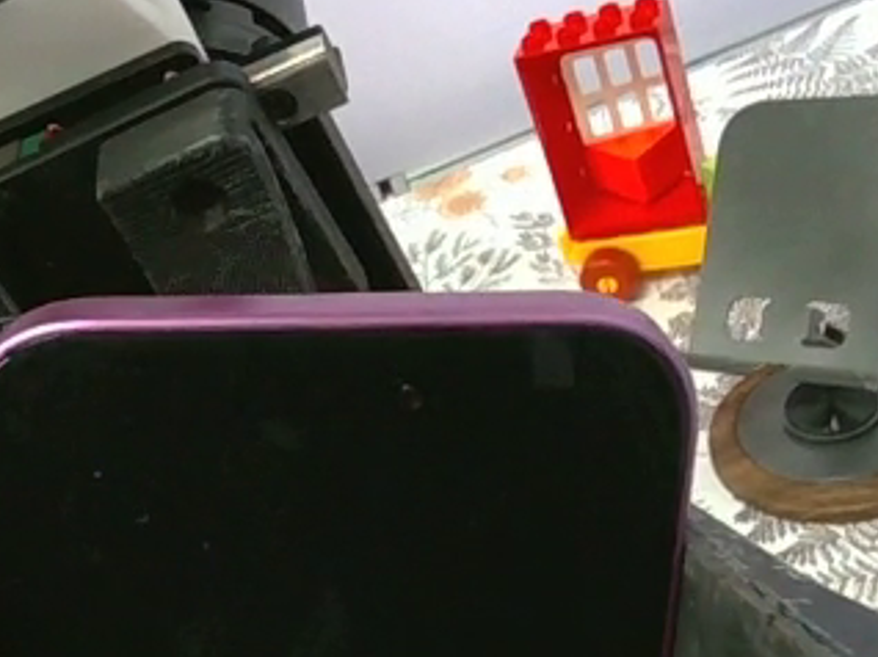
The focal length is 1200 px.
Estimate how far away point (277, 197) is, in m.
0.164
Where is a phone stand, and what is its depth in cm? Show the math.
Location: (840, 437)
Endpoints: (772, 103), (858, 520)
Span in pixels = √((858 − 772)² + (520 − 103)²) = 426 px
Physical span ≈ 14.8 cm
Depth = focal length × physical span / span in pixels = 1200 × 14.8 / 426 = 41.7 cm
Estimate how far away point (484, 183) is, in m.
0.711
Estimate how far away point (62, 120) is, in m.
0.179
